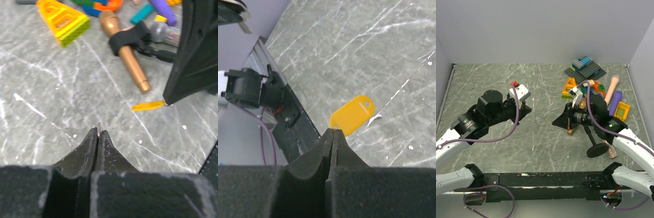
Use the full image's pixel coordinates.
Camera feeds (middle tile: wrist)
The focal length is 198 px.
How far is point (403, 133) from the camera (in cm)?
33.2
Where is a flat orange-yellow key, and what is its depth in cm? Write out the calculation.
Position in the image: (352, 114)
Endpoints: (344, 105), (360, 126)
Apparent size = √((360 − 344)² + (126 − 105)²) = 26 px
Physical size ≈ 2.1 cm
Depth = focal length × physical size / apparent size = 198 × 2.1 / 26 = 16.0 cm
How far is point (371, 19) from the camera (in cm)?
41.8
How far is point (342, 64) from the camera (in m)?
0.444
